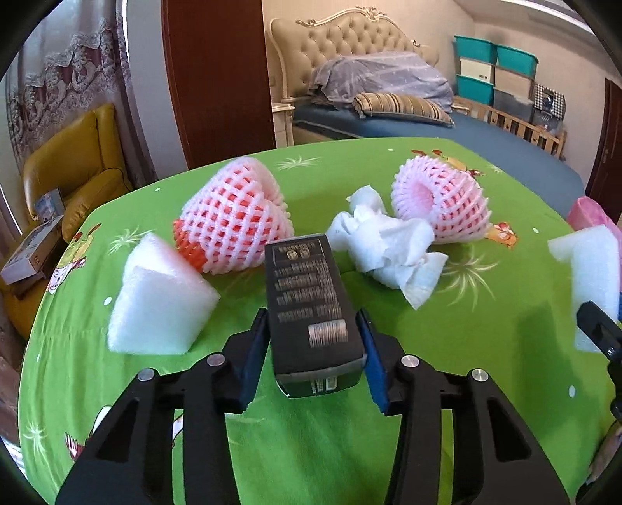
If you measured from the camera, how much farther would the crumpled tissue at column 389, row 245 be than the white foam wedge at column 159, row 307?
3.3 centimetres

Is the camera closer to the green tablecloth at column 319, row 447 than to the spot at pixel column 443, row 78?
Yep

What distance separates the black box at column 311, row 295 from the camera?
11.7 centimetres

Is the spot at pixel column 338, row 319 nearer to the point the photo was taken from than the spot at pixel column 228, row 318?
Yep

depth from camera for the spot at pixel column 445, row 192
15.1 centimetres

